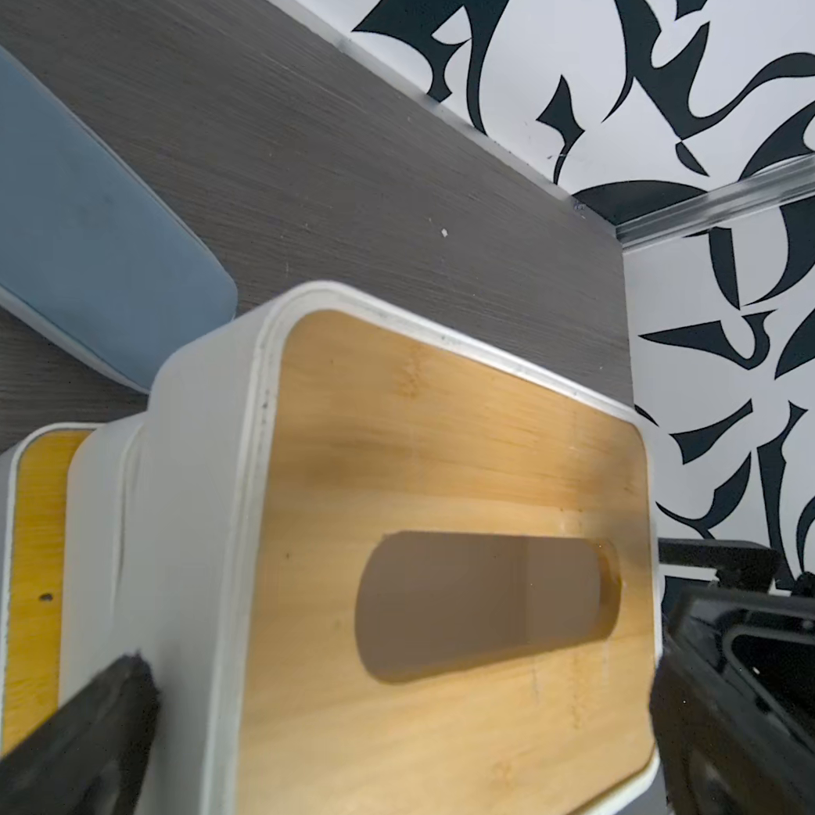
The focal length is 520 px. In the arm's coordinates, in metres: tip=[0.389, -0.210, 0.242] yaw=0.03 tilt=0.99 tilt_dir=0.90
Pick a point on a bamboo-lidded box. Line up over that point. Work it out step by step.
Bamboo-lidded box: pixel (377, 736)
Where the gripper would land: (362, 678)
Gap right in the image ≈ 0.004 m
Gap up in the image ≈ -0.011 m
Image right, in the arm's axes = (cos(yaw), sin(yaw)) = (cos(0.03), sin(0.03)) = (1.000, 0.030)
Image up, in the arm's axes = (-sin(yaw), cos(yaw)) = (-0.030, 1.000)
Move = gap right × image right + gap up × image up = 0.004 × (1.000, 0.030) + (-0.011) × (-0.030, 1.000) = (0.004, -0.011) m
New position = tip + move = (0.389, -0.210) + (0.004, -0.011) = (0.393, -0.221) m
Length of the move = √(0.004² + (-0.011)²) = 0.012 m
Lined up to begin with (within 0.02 m)? 0.012 < 0.02, so yes
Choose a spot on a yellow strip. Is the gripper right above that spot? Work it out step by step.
Yellow strip: pixel (33, 632)
Where the gripper would land: (362, 678)
Gap right in the image ≈ -0.032 m
Gap up in the image ≈ -0.004 m
Image right, in the arm's axes = (cos(yaw), sin(yaw)) = (cos(0.03), sin(0.03)) = (1.000, 0.030)
Image up, in the arm's axes = (-sin(yaw), cos(yaw)) = (-0.030, 1.000)
Move = gap right × image right + gap up × image up = -0.032 × (1.000, 0.030) + (-0.004) × (-0.030, 1.000) = (-0.032, -0.005) m
New position = tip + move = (0.389, -0.210) + (-0.032, -0.005) = (0.357, -0.215) m
Length of the move = √((-0.032)² + (-0.005)²) = 0.032 m
Lined up (within 0.02 m)? 0.032 ≥ 0.02, so no
